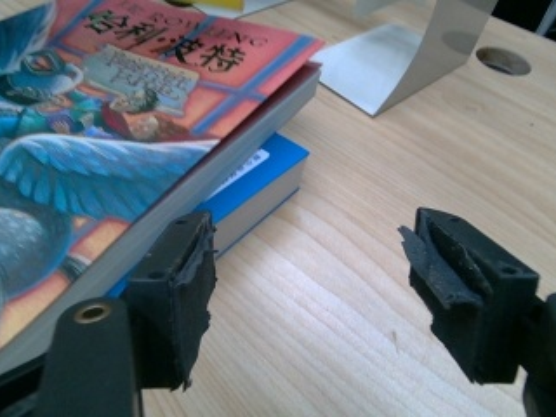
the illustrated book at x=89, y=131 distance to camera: 161 mm
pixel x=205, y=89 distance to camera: 176 mm
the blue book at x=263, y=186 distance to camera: 174 mm
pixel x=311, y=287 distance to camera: 181 mm
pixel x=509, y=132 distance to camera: 271 mm
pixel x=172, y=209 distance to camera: 146 mm
